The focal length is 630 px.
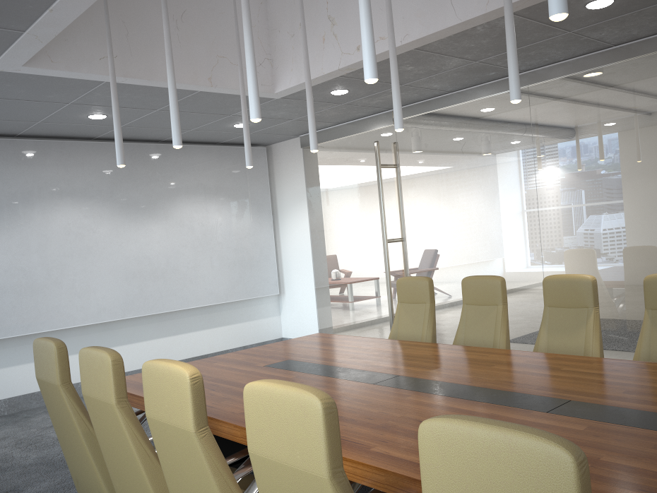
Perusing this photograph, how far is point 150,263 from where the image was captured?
903 cm

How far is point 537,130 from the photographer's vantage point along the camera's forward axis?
695 centimetres

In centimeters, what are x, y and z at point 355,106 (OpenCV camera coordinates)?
(35, -180, 804)

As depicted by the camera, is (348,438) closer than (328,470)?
No

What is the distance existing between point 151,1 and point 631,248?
5.29m

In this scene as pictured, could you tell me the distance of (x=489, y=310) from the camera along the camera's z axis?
549cm

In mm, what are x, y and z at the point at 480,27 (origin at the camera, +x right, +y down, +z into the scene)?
(1265, -1831, 5238)

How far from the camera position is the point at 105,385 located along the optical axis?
3.14 m

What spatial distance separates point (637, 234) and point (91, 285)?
21.9 ft

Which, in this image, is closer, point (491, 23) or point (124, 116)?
point (491, 23)

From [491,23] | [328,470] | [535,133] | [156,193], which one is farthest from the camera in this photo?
[156,193]

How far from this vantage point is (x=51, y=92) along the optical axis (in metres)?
6.08

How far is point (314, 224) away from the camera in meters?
9.91

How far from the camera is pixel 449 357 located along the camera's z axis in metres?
4.66

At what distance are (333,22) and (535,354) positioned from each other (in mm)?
3673

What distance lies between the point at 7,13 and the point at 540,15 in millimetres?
3935

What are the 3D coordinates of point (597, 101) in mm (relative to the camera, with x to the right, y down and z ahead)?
(2761, -1491, 6436)

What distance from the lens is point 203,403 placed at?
255 cm

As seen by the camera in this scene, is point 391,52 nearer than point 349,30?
Yes

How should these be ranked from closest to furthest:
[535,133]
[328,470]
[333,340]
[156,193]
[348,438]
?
[328,470] → [348,438] → [333,340] → [535,133] → [156,193]

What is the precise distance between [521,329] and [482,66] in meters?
3.01

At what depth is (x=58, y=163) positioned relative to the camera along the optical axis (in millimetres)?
8245

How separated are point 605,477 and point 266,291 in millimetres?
8308
